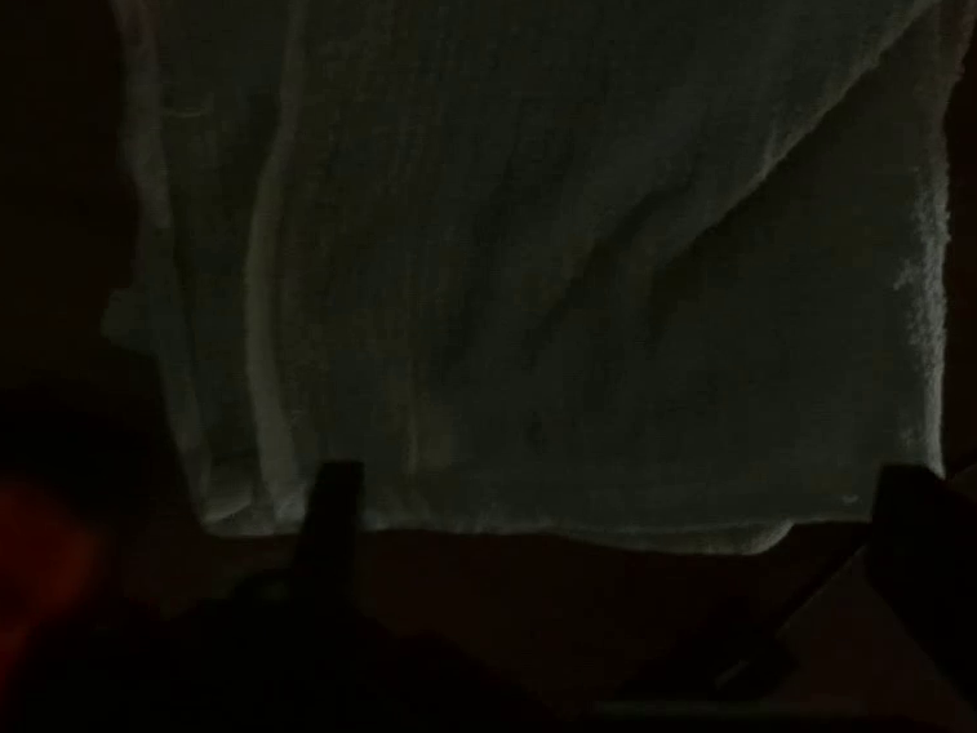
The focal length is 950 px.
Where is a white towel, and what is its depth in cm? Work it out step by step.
Position in the image: (567, 243)
Opposite edges: (140, 225), (946, 225)
Size in pixels = 946 − 140 = 806 px
Real size ≈ 20.4 cm
Depth = focal length × real size ÷ size in pixels = 950 × 20.4 ÷ 806 = 24.0 cm
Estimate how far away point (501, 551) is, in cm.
28.6
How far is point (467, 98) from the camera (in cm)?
22.6
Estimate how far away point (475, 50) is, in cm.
22.3
